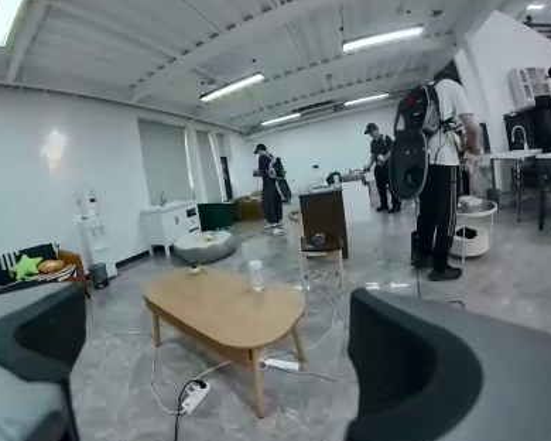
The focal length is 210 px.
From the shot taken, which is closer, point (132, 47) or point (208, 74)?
point (132, 47)

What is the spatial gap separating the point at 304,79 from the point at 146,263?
4392mm

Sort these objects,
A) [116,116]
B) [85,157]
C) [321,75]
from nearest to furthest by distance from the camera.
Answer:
[85,157] < [116,116] < [321,75]

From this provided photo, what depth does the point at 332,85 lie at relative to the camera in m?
4.40

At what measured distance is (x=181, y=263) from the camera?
2.73m

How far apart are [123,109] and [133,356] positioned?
350.5 centimetres

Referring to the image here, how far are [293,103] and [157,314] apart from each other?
17.094 ft

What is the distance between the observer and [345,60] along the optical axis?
318.8 centimetres

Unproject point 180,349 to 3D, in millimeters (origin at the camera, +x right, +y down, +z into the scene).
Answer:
(-561, 861, 1199)

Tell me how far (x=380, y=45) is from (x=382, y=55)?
6.88 inches

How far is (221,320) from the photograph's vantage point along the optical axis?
866 millimetres

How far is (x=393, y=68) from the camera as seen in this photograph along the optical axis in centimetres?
385.2

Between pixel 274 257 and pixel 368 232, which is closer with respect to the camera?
pixel 274 257

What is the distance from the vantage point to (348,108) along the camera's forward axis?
4880mm

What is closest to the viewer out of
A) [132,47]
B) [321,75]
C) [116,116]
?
[132,47]

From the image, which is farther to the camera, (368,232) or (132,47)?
(368,232)

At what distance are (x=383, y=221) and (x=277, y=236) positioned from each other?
1.76 metres

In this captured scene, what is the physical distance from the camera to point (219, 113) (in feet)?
14.95

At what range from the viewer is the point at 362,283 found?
1.85 meters

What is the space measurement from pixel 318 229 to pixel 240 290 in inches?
57.51

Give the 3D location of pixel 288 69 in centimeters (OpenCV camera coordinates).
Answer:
(37.9, -271.0, 337.0)

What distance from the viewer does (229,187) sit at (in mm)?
5514

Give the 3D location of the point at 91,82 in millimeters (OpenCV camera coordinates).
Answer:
(-2495, -1905, 1826)
